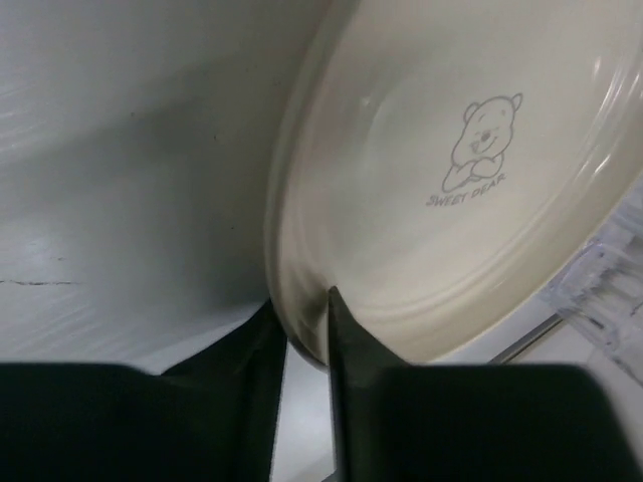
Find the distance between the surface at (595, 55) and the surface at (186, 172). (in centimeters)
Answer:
It comes to 16.1 cm.
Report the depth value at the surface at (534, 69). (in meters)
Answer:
0.140 m or so.
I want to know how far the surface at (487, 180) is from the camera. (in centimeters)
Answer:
Looks like 16.2 cm.
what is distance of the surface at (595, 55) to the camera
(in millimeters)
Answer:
Looks like 153 mm.
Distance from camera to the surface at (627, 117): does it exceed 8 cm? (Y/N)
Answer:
Y.
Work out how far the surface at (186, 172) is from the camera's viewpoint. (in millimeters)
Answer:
Its depth is about 98 mm.
